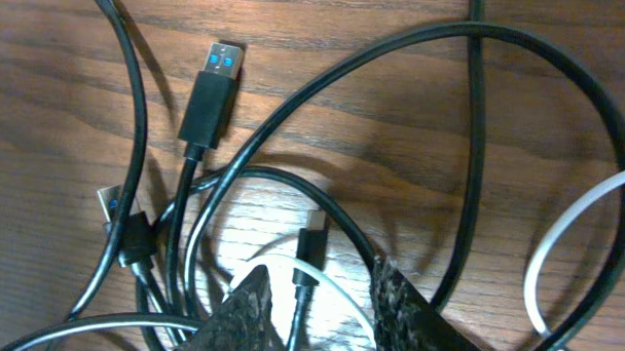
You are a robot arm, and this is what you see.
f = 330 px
Prompt: please estimate depth for the spot at pixel (479, 85)
A rough figure will do.
Response: 11 cm

Prompt: How far from the camera would you say the spot at pixel (245, 57) is? A rough figure will do.
Response: 13 cm

Prompt: is the spot at pixel (4, 94) closer than 35 cm to the camera
(yes/no)
Response: yes

Prompt: What depth does the camera see the spot at pixel (447, 90) at? A rough figure will do.
Response: 11 cm

Prompt: what is distance of the spot at pixel (280, 173) to the camera
A rough figure will do.
Response: 12 cm

Prompt: camera to the spot at pixel (60, 54) distance pls
A rough figure will do.
Response: 14 cm

Prompt: If I drew a straight line from the spot at pixel (447, 90) to the spot at pixel (4, 94), how long would it be? A rough figure will do.
Response: 19 cm

